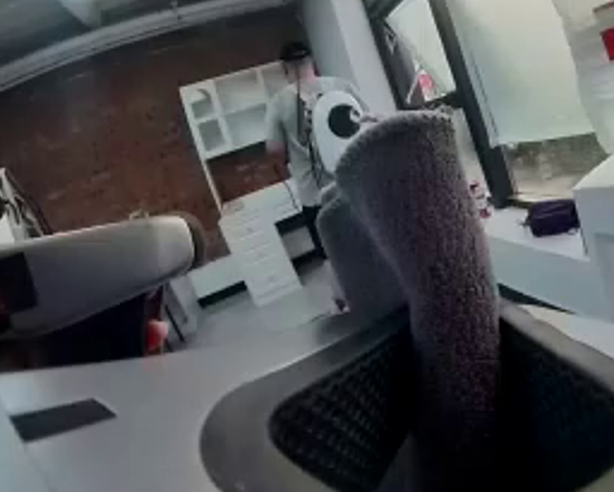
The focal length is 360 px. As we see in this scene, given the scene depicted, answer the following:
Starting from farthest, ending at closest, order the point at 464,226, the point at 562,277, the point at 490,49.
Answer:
the point at 490,49
the point at 562,277
the point at 464,226

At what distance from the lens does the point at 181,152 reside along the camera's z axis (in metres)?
3.499

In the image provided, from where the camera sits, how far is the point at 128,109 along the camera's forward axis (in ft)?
11.068

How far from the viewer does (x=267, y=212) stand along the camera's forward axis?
10.679 ft

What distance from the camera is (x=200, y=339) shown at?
3220mm

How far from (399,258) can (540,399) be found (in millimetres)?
52

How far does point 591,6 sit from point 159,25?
359.6 centimetres

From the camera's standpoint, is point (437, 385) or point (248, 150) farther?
point (248, 150)

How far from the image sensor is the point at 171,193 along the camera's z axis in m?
3.586

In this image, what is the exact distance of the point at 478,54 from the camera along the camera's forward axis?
156.3 cm

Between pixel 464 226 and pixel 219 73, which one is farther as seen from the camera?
pixel 219 73

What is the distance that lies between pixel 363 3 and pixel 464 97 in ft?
4.424

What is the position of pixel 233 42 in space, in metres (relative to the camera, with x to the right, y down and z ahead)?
(-0.815, -1.855, 3.279)

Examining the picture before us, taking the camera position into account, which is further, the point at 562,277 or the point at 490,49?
the point at 490,49

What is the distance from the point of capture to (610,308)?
65.4 centimetres

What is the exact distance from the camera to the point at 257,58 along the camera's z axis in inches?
131.31

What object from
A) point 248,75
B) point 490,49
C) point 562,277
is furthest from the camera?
point 248,75

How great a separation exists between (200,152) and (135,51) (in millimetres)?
1157

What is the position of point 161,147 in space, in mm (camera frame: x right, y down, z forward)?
(-1380, -835, 3479)

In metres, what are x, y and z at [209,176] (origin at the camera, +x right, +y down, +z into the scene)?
(-0.912, -0.606, 3.527)

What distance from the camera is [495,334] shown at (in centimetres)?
9.4

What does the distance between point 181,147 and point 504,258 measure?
2994 mm

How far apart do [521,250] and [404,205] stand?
1.602 meters
